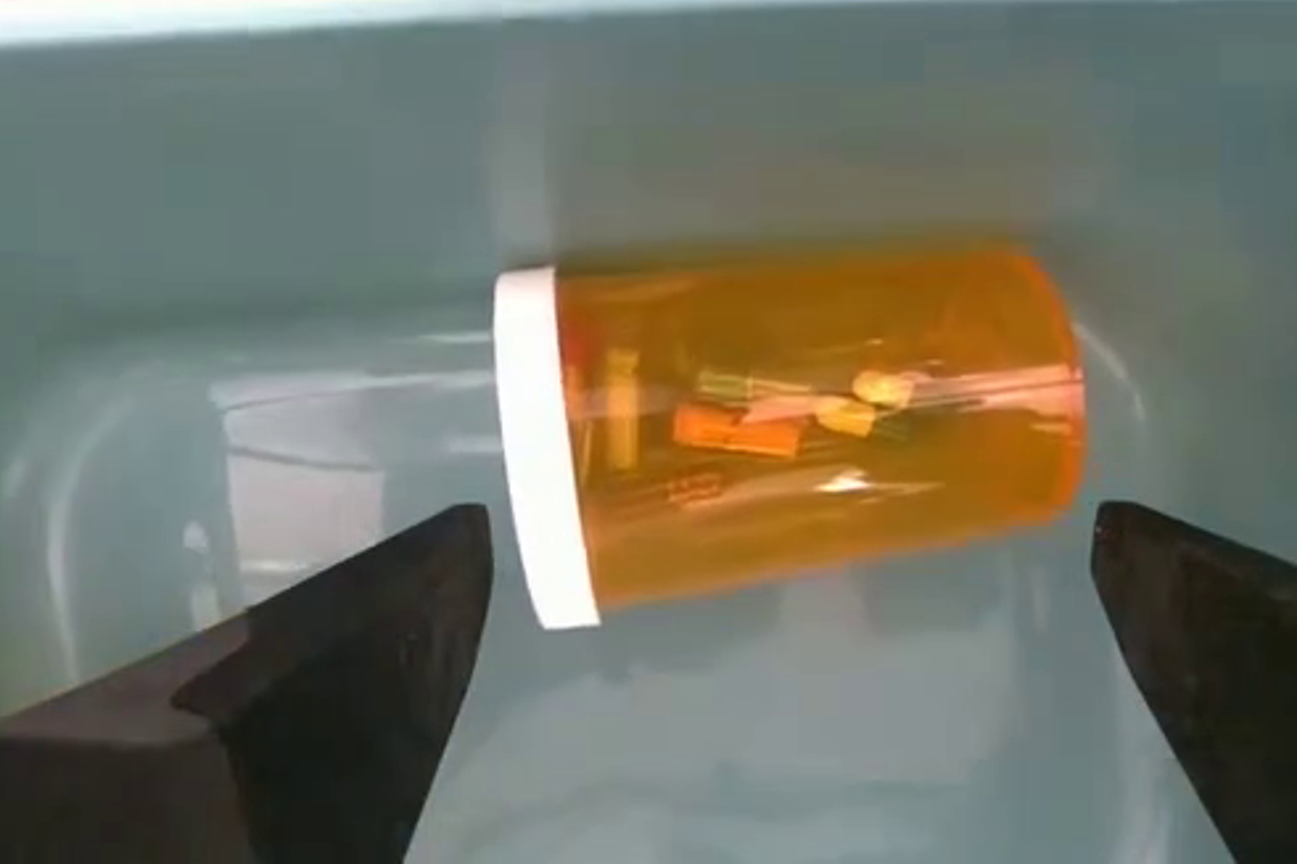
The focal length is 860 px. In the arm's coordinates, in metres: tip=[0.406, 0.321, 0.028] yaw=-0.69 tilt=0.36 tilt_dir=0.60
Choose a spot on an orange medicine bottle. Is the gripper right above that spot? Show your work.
Orange medicine bottle: pixel (791, 429)
Where the gripper would land: (798, 545)
Gap right in the picture ~ -0.002 m
Gap up in the picture ~ 0.015 m
Picture right, in the arm's axes = (cos(yaw), sin(yaw)) = (cos(-0.69), sin(-0.69)) = (0.771, -0.637)
Picture up, in the arm's axes = (-sin(yaw), cos(yaw)) = (0.637, 0.771)
Move = gap right * picture right + gap up * picture up = -0.002 * (0.771, -0.637) + 0.015 * (0.637, 0.771) = (0.008, 0.013) m
Goal = tip + move = (0.406, 0.321) + (0.008, 0.013) = (0.414, 0.334) m
Distance to move = sqrt(0.008**2 + 0.013**2) = 0.015 m
Lined up (within 0.02 m)? 0.015 < 0.02, so yes
